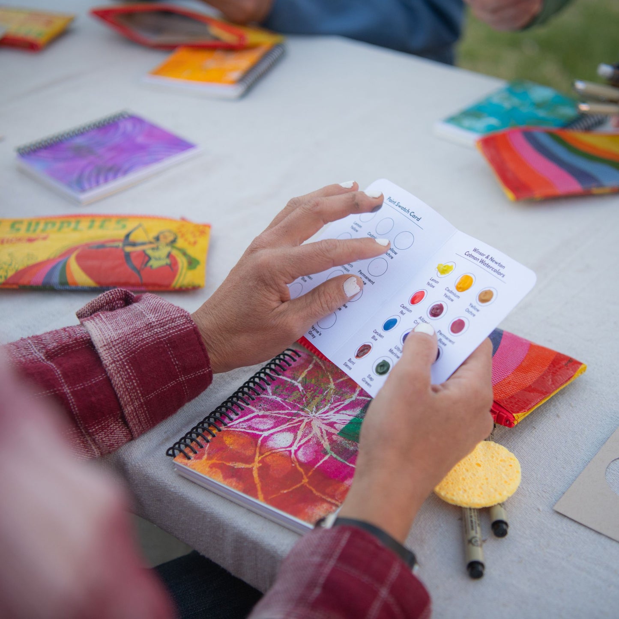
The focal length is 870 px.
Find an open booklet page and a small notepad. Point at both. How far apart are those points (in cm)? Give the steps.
Open booklet page: at (414, 290), depth ≈ 50.9 cm
Small notepad: at (103, 156), depth ≈ 78.1 cm
Difference in the image plane ≈ 27.8 cm
Depth difference = 78.1 − 50.9 = 27.2 cm
Distance = √(difference in the image plane² + depth difference²) = √(27.8² + 27.2²) = 38.9 cm
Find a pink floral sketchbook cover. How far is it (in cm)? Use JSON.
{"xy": [283, 441], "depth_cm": 49.2}
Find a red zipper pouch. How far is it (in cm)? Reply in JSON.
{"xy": [169, 27], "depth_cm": 104.3}
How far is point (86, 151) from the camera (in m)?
0.788
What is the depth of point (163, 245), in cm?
65.0
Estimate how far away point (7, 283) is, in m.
0.624
